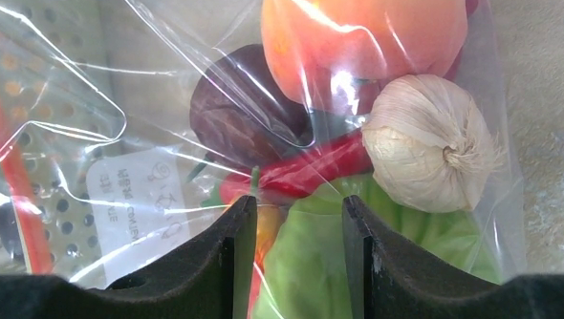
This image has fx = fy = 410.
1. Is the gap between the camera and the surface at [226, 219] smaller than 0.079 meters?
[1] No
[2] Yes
[1]
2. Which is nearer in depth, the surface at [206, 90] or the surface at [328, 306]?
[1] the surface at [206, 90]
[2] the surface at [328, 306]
[2]
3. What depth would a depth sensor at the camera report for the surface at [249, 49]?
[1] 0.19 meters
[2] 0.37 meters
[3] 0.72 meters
[1]
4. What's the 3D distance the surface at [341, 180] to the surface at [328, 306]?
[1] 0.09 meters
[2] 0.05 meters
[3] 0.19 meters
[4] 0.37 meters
[2]
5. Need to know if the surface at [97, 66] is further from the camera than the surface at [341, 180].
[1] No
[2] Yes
[2]
